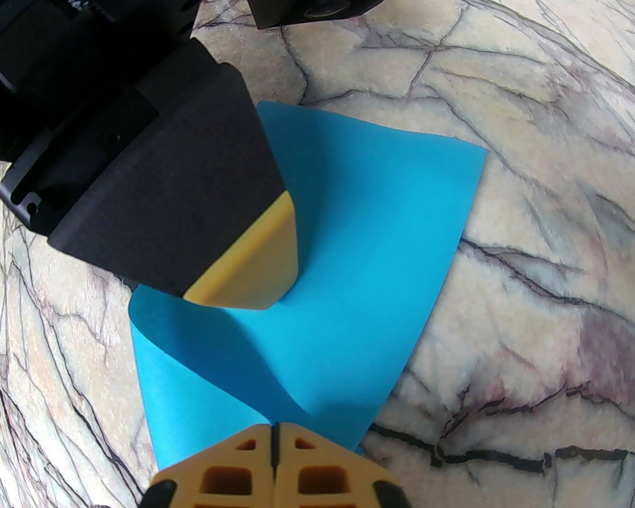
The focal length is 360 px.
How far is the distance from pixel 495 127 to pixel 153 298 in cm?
14.2

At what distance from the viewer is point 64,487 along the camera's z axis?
4.74 inches

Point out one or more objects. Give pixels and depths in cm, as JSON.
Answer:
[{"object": "sheet", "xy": [364, 227], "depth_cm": 11.7}]

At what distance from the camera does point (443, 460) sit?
0.089 m

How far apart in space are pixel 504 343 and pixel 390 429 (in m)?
0.043

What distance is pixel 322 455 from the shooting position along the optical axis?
71 millimetres

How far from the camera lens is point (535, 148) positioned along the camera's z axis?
107 mm

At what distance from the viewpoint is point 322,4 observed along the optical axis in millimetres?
103

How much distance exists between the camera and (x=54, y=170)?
0.211ft

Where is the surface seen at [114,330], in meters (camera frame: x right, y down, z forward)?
(-0.087, 0.034, 0.136)

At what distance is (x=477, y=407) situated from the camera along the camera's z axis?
9.1 cm

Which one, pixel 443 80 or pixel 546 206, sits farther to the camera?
pixel 443 80

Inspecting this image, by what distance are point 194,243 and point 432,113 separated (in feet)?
0.323

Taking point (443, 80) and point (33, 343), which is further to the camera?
point (33, 343)

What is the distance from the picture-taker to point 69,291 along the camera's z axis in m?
0.153

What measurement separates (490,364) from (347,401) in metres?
0.045

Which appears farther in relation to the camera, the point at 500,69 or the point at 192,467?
the point at 500,69

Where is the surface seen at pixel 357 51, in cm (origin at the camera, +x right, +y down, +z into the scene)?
(2.0, -9.0, 14.2)
